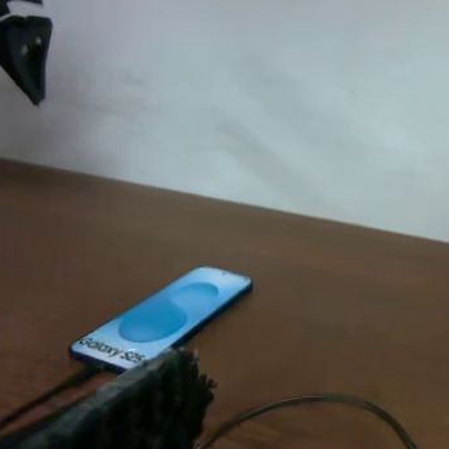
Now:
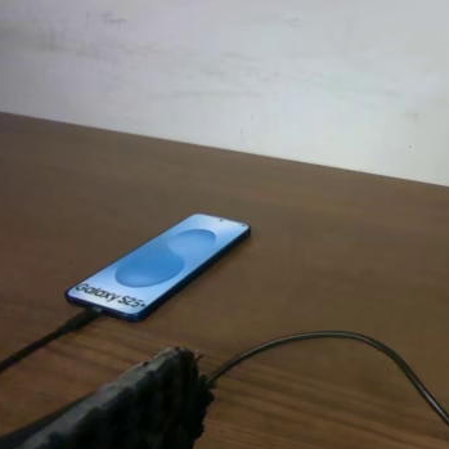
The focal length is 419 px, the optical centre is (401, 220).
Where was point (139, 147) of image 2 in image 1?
[148, 198]
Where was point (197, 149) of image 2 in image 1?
[203, 201]
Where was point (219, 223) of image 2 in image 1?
[222, 276]
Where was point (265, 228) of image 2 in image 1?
[266, 281]
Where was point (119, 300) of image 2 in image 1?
[121, 355]
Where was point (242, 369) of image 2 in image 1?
[240, 430]
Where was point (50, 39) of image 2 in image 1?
[73, 96]
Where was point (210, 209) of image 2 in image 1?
[214, 261]
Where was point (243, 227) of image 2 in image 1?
[246, 281]
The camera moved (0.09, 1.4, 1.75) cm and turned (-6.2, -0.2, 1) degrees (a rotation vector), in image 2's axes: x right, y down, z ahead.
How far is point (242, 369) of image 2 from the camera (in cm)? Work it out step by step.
Match in image 1: (240, 430)
Lens distortion: small
With the camera's turn undone = (240, 430) rotated by (6.2, 0.2, -1) degrees = (252, 378)
Disparity in x = 252 - 242 = 10 px
Pixels from centre = 252 - 401 = -149 px
Depth = (focal length * move right - pixels from centre * move ahead) / disparity = (419 * 0.09 - (-149) * 1.75) / 10 = (37.71 - (-260.75)) / 10 = 298.46 / 10 = 29.8 cm
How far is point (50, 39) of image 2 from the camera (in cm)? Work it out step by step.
Match in image 1: (73, 96)
Lens distortion: too large to triangulate
Depth by eye ~ 64.0 cm
